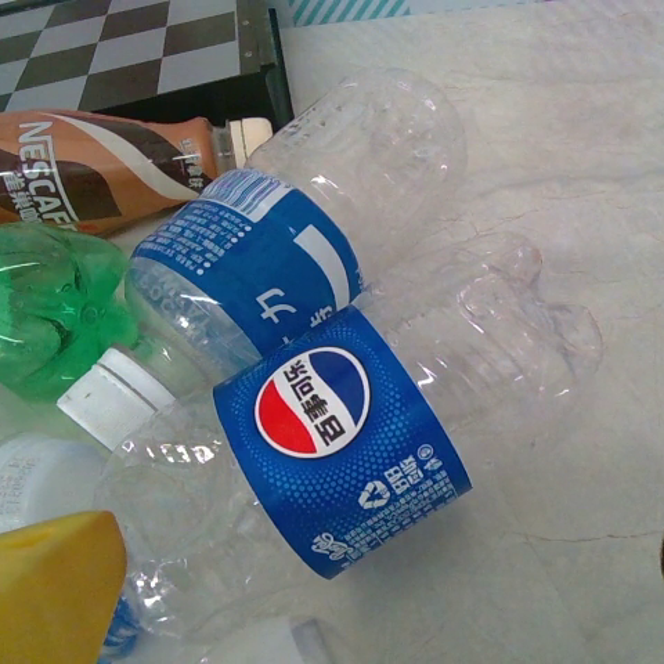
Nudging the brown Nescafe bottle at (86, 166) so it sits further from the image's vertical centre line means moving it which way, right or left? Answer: left
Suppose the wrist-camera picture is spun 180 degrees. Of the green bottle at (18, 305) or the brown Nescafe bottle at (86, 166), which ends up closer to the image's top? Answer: the green bottle
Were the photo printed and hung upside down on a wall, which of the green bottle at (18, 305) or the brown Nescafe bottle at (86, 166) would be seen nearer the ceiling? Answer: the green bottle
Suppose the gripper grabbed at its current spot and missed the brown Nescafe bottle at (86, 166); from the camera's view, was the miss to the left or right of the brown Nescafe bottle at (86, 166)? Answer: right
